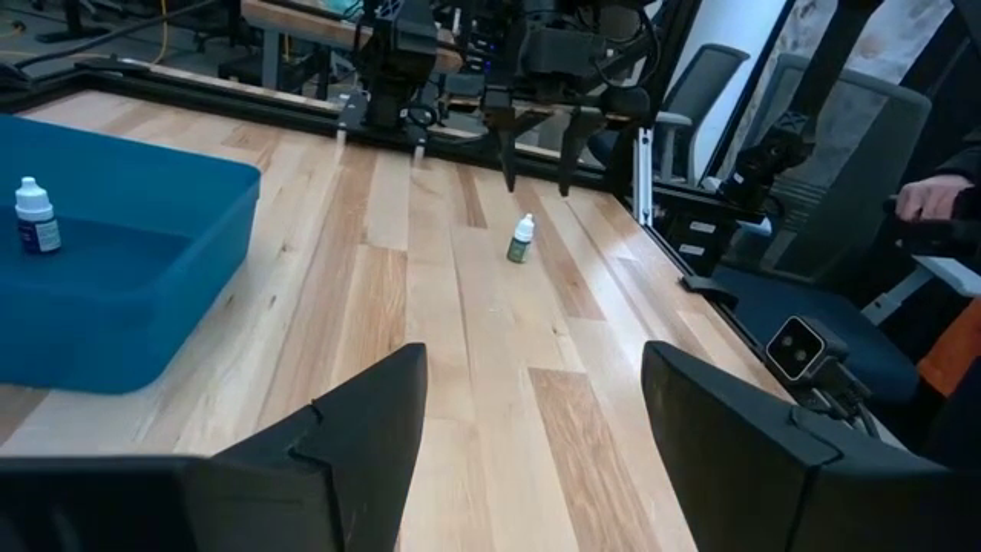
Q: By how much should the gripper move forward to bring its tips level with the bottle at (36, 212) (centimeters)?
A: about 21.1 centimeters
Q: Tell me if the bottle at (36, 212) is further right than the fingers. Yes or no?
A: no
